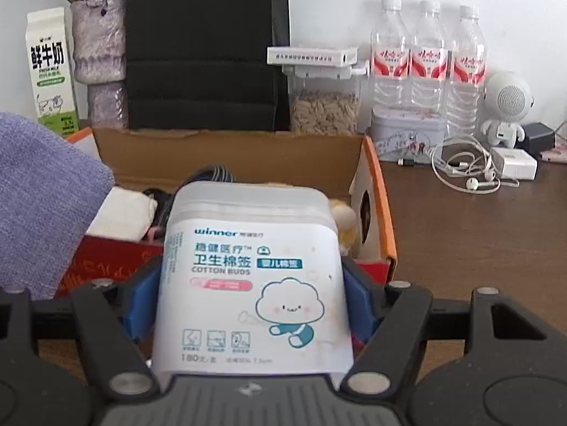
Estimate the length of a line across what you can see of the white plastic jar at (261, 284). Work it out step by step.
True size: about 5.2 cm
Endpoints: (160, 284), (343, 284)
Size in pixels = 343 - 160 = 183 px
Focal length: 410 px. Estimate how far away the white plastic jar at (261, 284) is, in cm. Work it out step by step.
Distance = focal length * true size / size in pixels = 410 * 5.2 / 183 = 11.7 cm
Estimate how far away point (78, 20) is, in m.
0.61
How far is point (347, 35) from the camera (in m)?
0.63
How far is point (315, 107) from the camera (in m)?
0.56
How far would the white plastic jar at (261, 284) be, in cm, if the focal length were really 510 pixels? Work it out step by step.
Distance = focal length * true size / size in pixels = 510 * 5.2 / 183 = 14.5 cm
